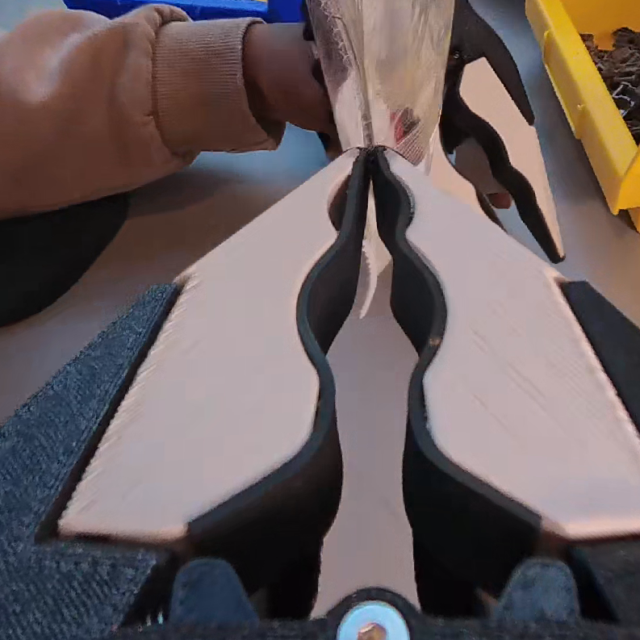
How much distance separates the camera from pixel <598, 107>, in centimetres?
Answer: The camera is 31.2 cm from pixel <598, 107>.
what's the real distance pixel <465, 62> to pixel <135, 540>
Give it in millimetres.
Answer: approx 275 mm
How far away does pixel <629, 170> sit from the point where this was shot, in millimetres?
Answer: The depth is 274 mm.
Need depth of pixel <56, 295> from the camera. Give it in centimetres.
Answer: Roughly 38.5 cm.
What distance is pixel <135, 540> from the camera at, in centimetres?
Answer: It's about 6.9 cm away.
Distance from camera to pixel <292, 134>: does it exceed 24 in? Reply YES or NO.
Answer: NO
